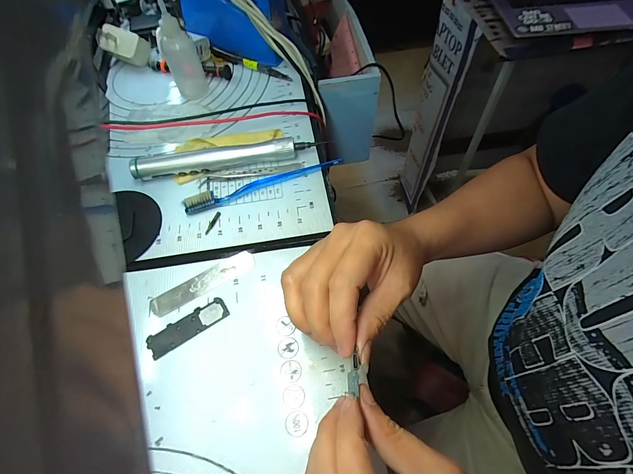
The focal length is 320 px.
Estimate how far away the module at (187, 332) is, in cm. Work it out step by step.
Edges: (150, 350), (224, 303)
Actual size across the line of sight ≈ 7.4 cm
Apparent size = sqrt((224 - 150)^2 + (350 - 303)^2) = 88 px
Distance = focal length * actual size / apparent size = 320 * 7.4 / 88 = 26.9 cm
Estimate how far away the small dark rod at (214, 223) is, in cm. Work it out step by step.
Edges: (220, 212), (205, 234)
Actual size across the line of sight ≈ 2.7 cm
Apparent size = sqrt((220 - 205)^2 + (234 - 212)^2) = 27 px
Distance = focal length * actual size / apparent size = 320 * 2.7 / 27 = 32.0 cm
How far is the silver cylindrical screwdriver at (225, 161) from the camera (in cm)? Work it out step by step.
Edges: (129, 170), (321, 143)
Actual size across the line of sight ≈ 20.9 cm
Apparent size = sqrt((321 - 129)^2 + (170 - 143)^2) = 194 px
Distance = focal length * actual size / apparent size = 320 * 20.9 / 194 = 34.5 cm
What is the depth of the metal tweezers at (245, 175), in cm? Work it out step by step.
Edges: (200, 180), (303, 166)
Actual size across the line of sight ≈ 11.2 cm
Apparent size = sqrt((303 - 200)^2 + (180 - 166)^2) = 104 px
Distance = focal length * actual size / apparent size = 320 * 11.2 / 104 = 34.5 cm
